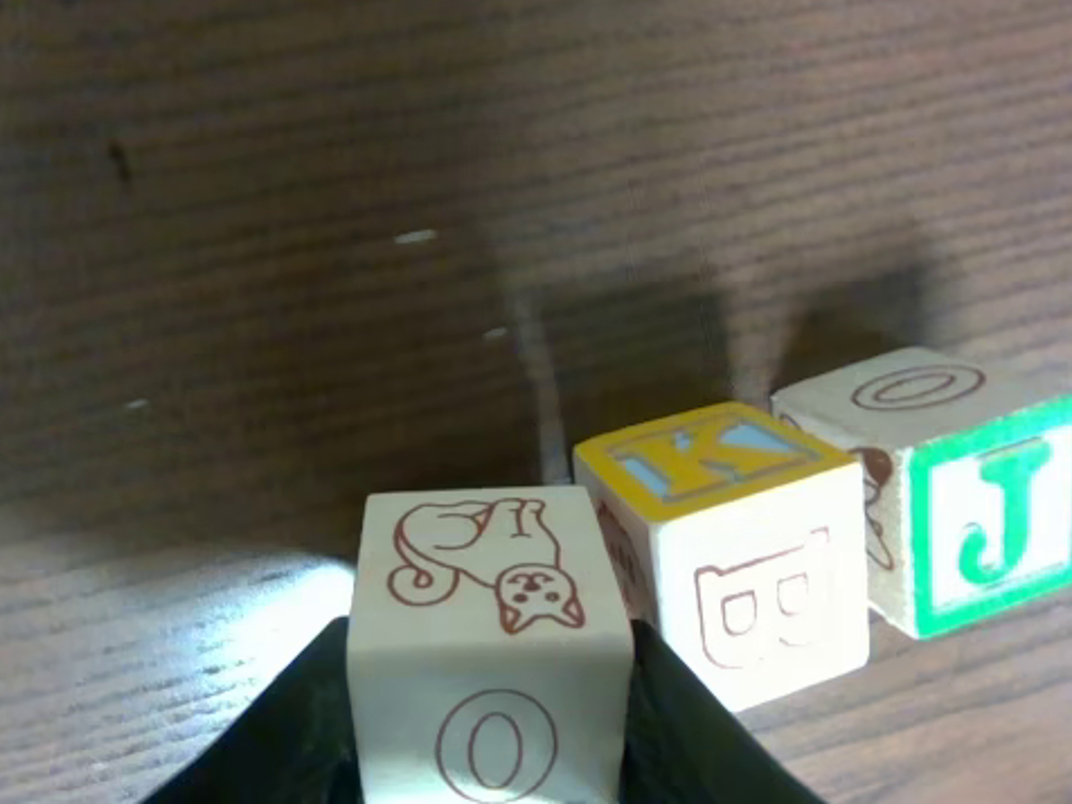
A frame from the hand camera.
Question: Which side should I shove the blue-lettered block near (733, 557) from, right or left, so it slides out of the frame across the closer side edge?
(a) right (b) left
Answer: b

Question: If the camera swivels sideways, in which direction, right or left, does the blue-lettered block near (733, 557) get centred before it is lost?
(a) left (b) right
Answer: b

